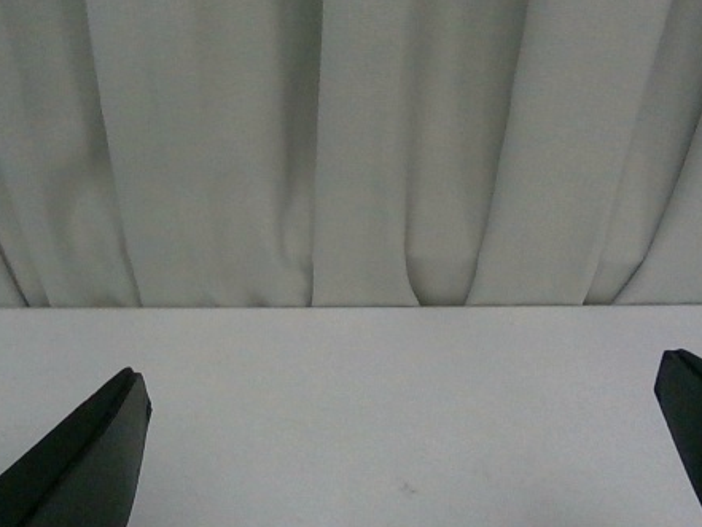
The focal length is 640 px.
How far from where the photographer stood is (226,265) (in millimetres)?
490

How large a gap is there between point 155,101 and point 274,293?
0.185 meters

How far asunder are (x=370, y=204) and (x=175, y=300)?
0.597 feet

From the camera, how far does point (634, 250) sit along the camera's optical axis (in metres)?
0.495

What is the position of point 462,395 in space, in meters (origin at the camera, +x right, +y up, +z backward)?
(0.076, -0.091, -0.447)

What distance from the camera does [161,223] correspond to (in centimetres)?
45.8

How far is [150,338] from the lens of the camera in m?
0.485

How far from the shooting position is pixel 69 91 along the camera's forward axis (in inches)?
15.88

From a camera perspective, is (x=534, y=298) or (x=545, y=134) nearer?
(x=545, y=134)

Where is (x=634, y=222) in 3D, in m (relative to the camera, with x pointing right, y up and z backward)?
(0.210, 0.031, -0.476)

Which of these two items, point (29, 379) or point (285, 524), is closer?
point (285, 524)

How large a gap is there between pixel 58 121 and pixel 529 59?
307 millimetres

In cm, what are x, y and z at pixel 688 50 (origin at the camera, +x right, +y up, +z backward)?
(21.0, 13.3, -39.4)

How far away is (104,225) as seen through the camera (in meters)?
0.472

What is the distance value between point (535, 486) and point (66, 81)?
38.8cm

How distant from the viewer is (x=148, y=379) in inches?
17.77

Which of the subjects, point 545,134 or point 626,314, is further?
point 626,314

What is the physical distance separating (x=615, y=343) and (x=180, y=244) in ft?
1.107

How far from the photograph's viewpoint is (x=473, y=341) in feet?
1.610

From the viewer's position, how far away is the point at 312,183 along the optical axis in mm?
450

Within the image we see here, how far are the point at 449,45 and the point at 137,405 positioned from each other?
344 millimetres
